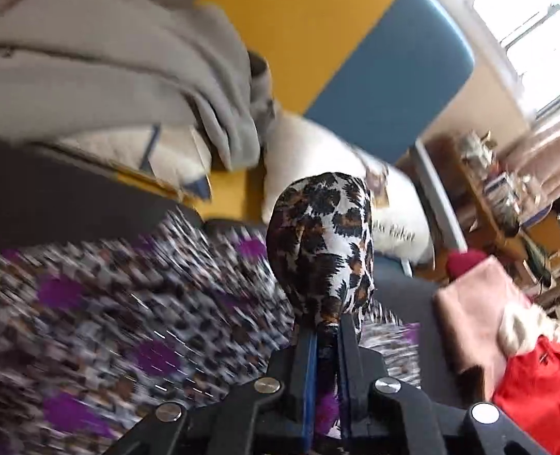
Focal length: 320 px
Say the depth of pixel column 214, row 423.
6.8 centimetres
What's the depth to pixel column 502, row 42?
91.0 centimetres
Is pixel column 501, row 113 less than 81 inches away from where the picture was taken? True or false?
True
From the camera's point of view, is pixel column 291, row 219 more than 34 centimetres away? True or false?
False
